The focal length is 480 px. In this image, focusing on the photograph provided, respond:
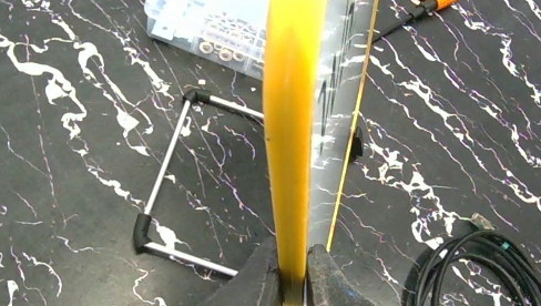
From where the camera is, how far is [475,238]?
0.443 meters

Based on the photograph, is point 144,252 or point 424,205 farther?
point 424,205

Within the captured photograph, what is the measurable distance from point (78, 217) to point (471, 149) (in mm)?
395

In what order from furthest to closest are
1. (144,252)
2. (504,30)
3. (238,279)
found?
1. (504,30)
2. (144,252)
3. (238,279)

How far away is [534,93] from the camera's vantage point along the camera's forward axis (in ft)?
1.924

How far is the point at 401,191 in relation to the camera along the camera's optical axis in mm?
460

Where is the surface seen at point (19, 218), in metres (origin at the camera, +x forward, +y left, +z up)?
(0.355, 0.182, -0.048)

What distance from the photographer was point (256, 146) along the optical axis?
0.440 m

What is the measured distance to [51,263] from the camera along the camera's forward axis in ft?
1.135

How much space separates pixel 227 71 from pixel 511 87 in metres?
0.355

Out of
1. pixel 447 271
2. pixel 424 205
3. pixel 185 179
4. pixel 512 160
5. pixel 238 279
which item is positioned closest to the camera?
pixel 238 279

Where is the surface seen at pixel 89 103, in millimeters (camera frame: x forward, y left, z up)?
(413, 150, 40)

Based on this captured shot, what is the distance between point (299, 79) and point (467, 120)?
1.698 feet

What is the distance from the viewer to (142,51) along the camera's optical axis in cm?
45.2

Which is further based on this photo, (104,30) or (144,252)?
(104,30)

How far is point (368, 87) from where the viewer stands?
510 millimetres

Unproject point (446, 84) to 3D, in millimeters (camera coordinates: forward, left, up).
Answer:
(547, -203, 78)

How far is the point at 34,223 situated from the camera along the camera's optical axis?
14.01 inches

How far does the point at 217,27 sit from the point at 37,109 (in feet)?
0.548

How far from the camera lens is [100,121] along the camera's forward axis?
40.8 centimetres

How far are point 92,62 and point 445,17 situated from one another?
1.377 feet

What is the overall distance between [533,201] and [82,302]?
45.5 cm

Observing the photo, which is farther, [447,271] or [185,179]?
[447,271]
